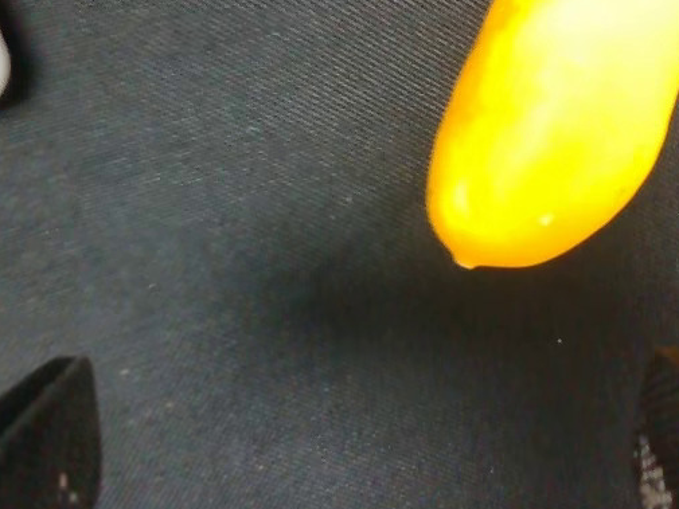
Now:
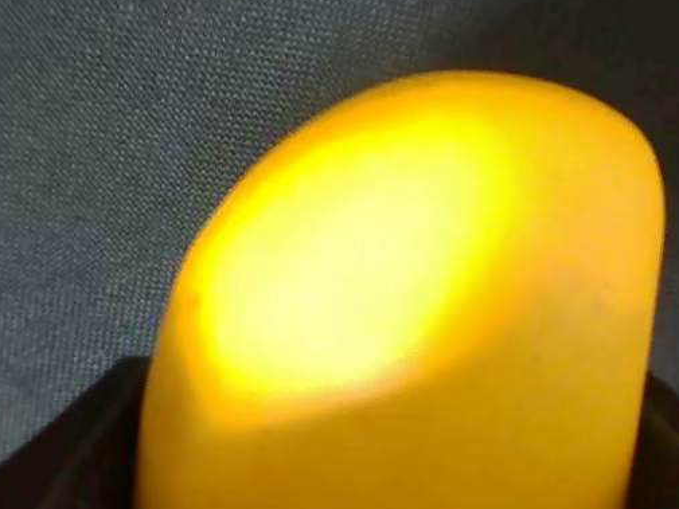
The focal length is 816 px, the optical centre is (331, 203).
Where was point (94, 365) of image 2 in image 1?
[381, 32]
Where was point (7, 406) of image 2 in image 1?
[299, 44]
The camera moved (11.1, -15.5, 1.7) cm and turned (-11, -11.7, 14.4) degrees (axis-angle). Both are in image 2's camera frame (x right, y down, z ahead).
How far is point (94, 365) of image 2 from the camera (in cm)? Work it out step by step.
In image 1: (381, 32)
Lens distortion: small
With the camera's turn undone = (381, 32) rotated by (11, 11.7, -14.4) degrees = (490, -177)
Parallax in y = -177 - 365 = -542 px
Pixels from centre = -177 - 203 = -380 px
Depth = (focal length * move down - pixels from centre * move ahead) / parallax = (816 * (-15.5) - (-380) * 1.7) / (-542) = (-12648 - (-646)) / (-542) = -12002 / (-542) = 22.1 cm
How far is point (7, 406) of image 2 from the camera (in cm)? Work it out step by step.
In image 1: (299, 44)
Lens distortion: small
With the camera's turn undone = (299, 44) rotated by (11, 11.7, -14.4) degrees = (406, -135)
Parallax in y = -135 - 406 = -541 px
Pixels from centre = -135 - 203 = -338 px
Depth = (focal length * move down - pixels from centre * move ahead) / parallax = (816 * (-15.5) - (-338) * 1.7) / (-541) = (-12648 - (-574.6)) / (-541) = -12073.4 / (-541) = 22.3 cm
